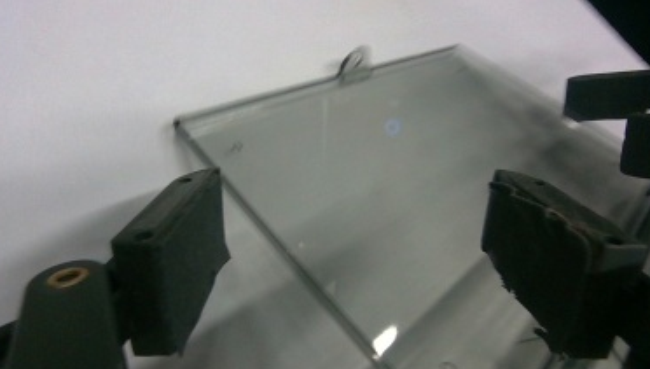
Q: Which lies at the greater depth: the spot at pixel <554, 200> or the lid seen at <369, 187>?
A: The lid seen at <369, 187>.
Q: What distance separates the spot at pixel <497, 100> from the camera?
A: Looks like 22.9 cm.
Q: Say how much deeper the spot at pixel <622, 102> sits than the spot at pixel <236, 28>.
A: I'd say 3.8 cm.
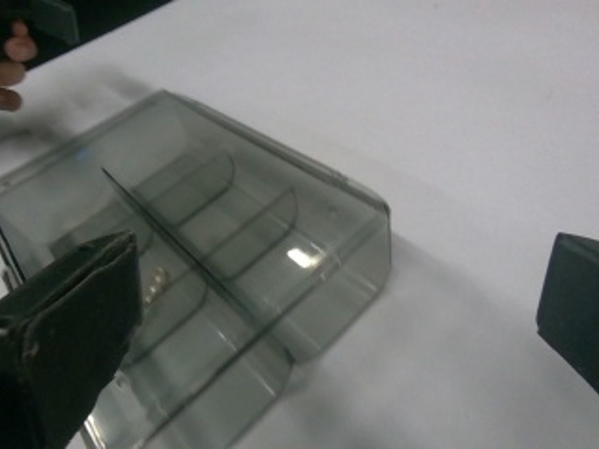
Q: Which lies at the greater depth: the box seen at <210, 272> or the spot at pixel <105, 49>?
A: The spot at pixel <105, 49>.
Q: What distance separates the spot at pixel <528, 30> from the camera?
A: Looks like 30.5 cm.
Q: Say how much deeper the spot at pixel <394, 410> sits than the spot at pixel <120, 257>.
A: I'd say 7.4 cm.
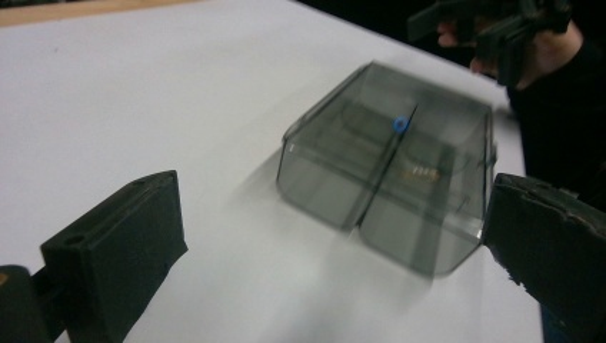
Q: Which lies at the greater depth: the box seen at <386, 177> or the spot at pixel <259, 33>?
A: The spot at pixel <259, 33>.
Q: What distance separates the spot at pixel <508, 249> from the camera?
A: Looks like 7.8 cm.
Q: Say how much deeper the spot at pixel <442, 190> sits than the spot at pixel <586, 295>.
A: I'd say 19.7 cm.
